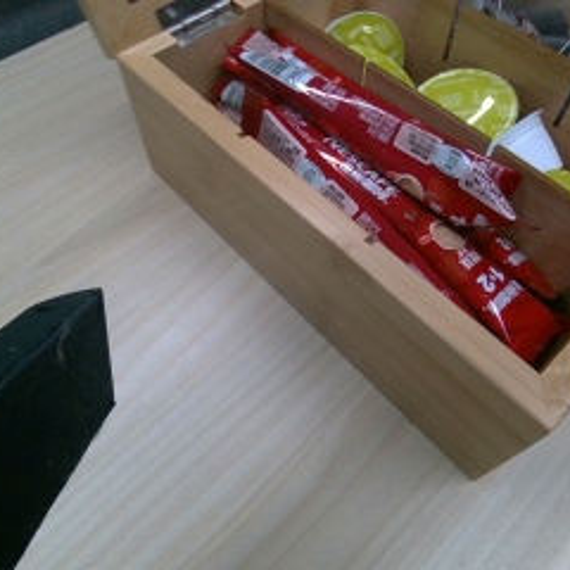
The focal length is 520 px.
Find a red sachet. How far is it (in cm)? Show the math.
Position in the image: (435, 172)
Endpoints: (361, 152), (391, 107)
Apparent size = sqrt((391 - 361)^2 + (152 - 107)^2) = 54 px
Actual size ≈ 2.1 cm
Distance = focal length * actual size / apparent size = 520 * 2.1 / 54 = 20.2 cm
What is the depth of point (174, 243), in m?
0.27
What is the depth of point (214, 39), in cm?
25.2
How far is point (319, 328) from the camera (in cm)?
24.0
